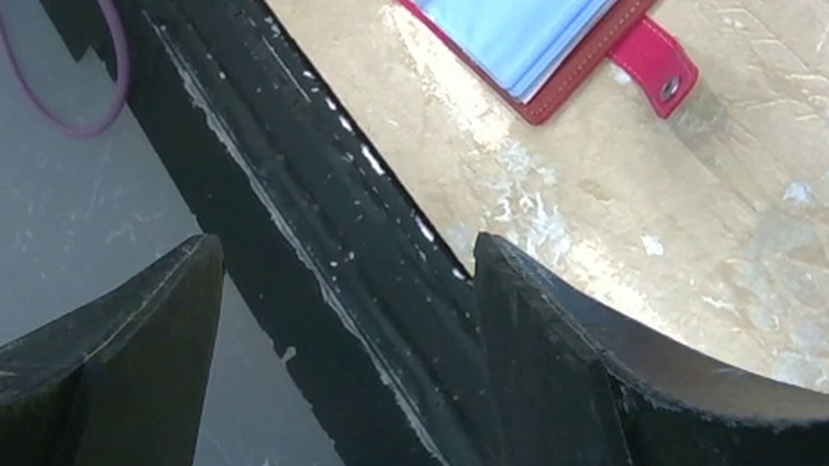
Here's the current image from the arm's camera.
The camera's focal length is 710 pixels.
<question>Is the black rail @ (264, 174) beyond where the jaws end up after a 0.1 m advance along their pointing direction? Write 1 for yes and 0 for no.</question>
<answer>1</answer>
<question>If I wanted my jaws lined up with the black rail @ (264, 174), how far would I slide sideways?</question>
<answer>Left by 0.044 m</answer>
